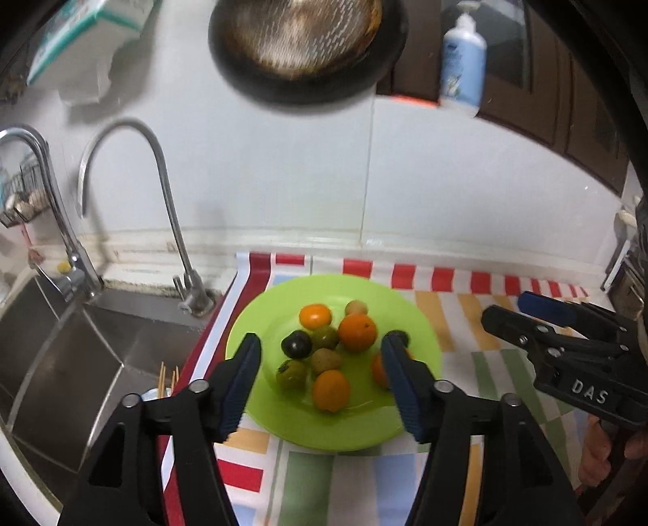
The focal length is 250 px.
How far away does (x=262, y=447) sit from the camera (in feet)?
0.550

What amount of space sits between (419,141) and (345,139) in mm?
92

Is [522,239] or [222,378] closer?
[222,378]

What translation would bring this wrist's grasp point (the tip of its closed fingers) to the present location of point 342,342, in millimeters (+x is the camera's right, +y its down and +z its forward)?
(21, 31, 106)

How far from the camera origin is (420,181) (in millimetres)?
286

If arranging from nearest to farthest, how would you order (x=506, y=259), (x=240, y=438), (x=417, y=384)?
(x=417, y=384) → (x=240, y=438) → (x=506, y=259)

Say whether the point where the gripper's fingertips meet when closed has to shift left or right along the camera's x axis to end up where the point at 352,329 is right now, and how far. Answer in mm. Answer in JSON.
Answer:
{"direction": "right", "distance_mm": 30}

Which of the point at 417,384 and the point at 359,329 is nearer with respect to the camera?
the point at 417,384

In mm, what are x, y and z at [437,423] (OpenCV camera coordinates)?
(36, 46, 61)

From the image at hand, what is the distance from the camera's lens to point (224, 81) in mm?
216

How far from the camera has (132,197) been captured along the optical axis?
0.312 meters

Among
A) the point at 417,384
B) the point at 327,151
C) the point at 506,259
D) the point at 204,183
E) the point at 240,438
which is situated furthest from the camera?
the point at 506,259

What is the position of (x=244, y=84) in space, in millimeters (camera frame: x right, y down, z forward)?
(-85, -211, 206)

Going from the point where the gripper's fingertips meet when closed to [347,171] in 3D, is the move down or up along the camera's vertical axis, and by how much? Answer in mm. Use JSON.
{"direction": "up", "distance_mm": 162}

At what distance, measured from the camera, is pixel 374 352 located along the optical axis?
9.65 inches

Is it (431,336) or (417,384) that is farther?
(431,336)

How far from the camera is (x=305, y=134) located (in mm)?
262

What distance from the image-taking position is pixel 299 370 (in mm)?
205

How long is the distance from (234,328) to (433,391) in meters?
0.219

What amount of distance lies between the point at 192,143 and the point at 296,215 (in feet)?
0.590

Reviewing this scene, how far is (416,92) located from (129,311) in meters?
0.538

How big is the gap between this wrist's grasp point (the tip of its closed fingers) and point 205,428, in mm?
80

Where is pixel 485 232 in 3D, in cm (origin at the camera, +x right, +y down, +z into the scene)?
(25.4, -6.5, 32.0)

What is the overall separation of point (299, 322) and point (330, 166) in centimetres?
18.9

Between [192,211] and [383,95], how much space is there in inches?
12.25

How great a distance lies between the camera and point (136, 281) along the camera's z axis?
13.35 inches

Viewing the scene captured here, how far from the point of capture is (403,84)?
0.852 ft
